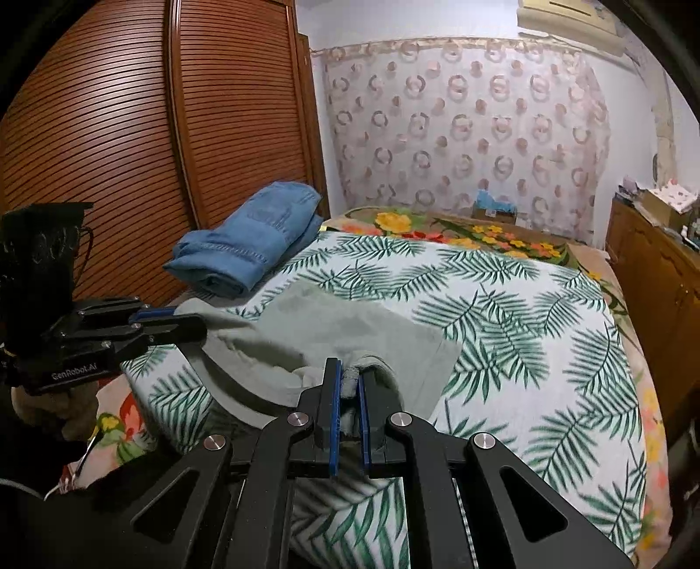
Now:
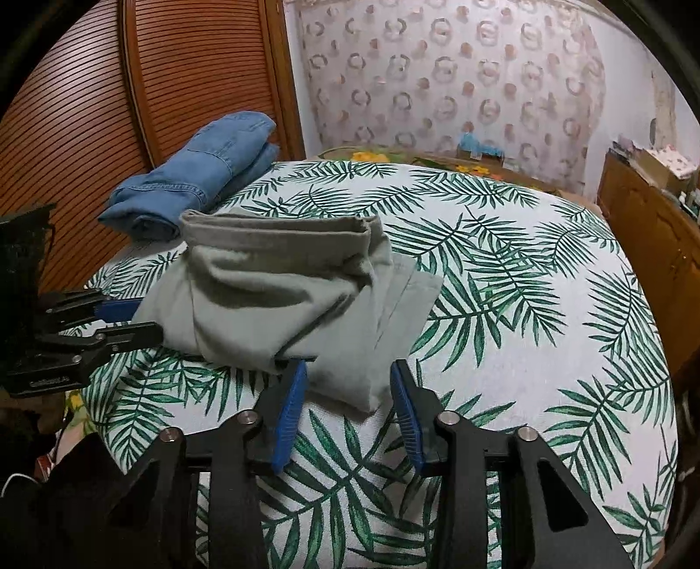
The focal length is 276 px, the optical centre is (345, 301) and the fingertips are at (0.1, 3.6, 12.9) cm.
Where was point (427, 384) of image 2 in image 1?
[452, 414]
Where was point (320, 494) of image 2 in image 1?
[363, 494]
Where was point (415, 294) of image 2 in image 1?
[443, 356]
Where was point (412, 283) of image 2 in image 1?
[440, 347]
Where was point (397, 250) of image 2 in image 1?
[430, 323]
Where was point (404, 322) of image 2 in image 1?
[437, 375]
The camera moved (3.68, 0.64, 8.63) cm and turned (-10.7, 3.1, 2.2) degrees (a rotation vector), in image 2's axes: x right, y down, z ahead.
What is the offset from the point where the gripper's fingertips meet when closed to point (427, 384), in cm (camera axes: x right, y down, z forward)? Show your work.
In image 1: (452, 414)
Lens distortion: too large to triangulate
Depth by eye: about 14.6 cm
Right of the camera: about 4.6 cm
Down from the camera: about 4.7 cm
From the fingertips = (right, down, depth) - fingertips = (4.6, 4.7, 14.6) - (0.1, 3.6, 12.9) = (4.5, 1.1, 1.7) cm
Between the fingers? maybe
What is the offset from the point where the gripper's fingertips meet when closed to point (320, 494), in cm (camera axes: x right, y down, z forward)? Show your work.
In image 1: (363, 494)
Lens distortion: too large to triangulate
Depth by eye: about 11.1 cm
Right of the camera: about -1.2 cm
Down from the camera: about 9.5 cm
From the fingertips = (right, down, depth) - fingertips = (-1.2, 9.5, 11.1) - (0.1, 3.6, 12.9) = (-1.3, 5.9, -1.8) cm
Between the fingers? no
